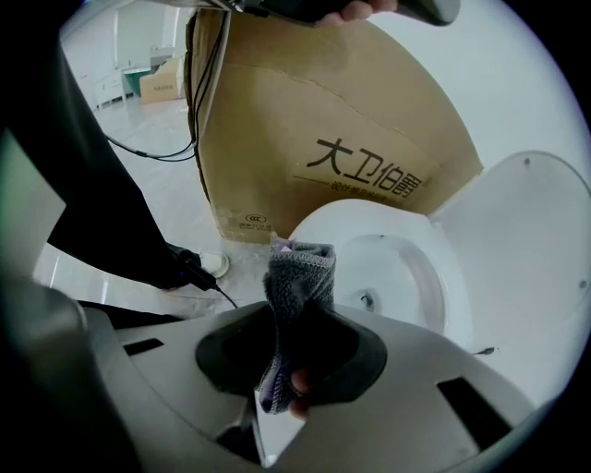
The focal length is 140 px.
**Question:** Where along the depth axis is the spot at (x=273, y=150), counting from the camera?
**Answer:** 24.0 cm

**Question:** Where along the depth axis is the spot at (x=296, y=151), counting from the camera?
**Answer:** 24.6 cm

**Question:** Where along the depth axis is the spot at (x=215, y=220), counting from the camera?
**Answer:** 42.7 cm

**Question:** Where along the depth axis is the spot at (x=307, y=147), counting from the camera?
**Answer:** 24.0 cm

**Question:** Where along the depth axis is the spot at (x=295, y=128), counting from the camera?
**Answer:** 20.8 cm

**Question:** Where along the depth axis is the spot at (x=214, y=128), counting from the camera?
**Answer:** 18.8 cm

